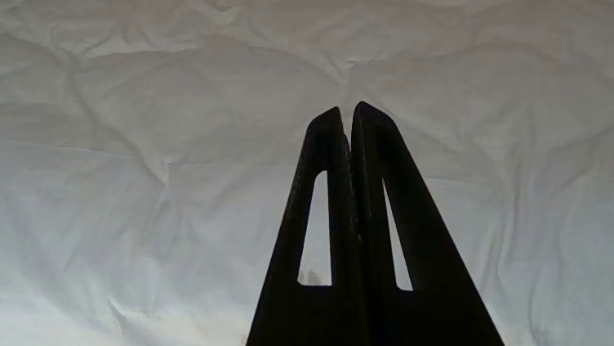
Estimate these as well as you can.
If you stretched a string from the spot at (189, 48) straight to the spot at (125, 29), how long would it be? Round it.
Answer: around 9 cm
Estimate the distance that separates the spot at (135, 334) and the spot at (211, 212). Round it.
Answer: around 11 cm
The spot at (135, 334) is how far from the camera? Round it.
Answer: around 40 cm
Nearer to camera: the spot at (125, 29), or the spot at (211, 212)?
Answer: the spot at (211, 212)
